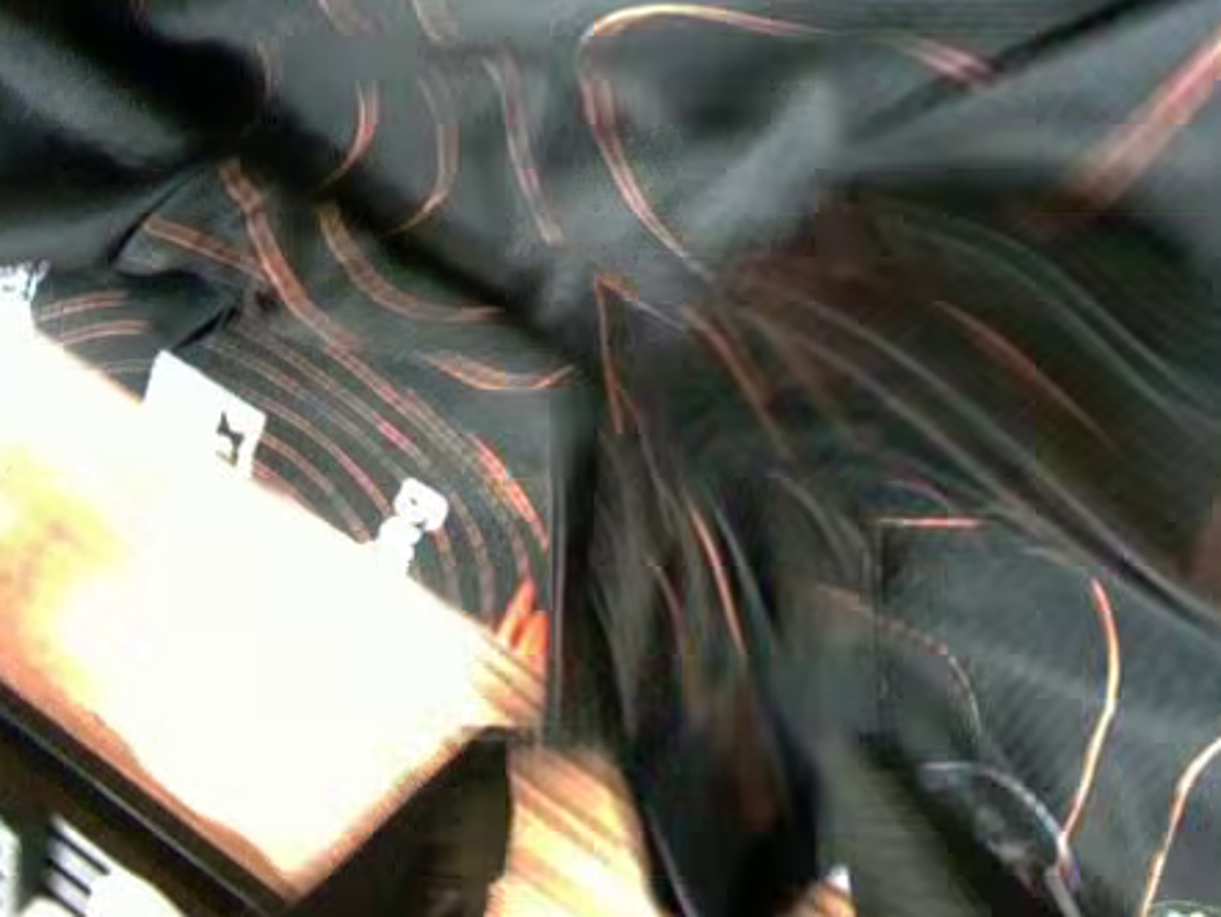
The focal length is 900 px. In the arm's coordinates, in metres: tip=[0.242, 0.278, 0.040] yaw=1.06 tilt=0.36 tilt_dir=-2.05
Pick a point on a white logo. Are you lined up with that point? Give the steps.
White logo: at (421, 509)
Where the gripper would land: (781, 555)
Error right in the image ≈ -0.072 m
Error up in the image ≈ -0.012 m (measured in the arm's xy plane; from this camera angle, the point appears above the landing spot)
Image right, in the arm's axes = (cos(yaw), sin(yaw)) = (cos(1.06), sin(1.06)) = (0.489, 0.872)
Image up, in the arm's axes = (-sin(yaw), cos(yaw)) = (-0.872, 0.489)
Move = error right × image right + error up × image up = -0.072 × (0.489, 0.872) + (-0.012) × (-0.872, 0.489) = (-0.025, -0.069) m
New position = tip + move = (0.242, 0.278) + (-0.025, -0.069) = (0.217, 0.209) m
Length of the move = √((-0.025)² + (-0.069)²) = 0.073 m
Lined up (within 0.02 m)? 0.073 ≥ 0.02, so no
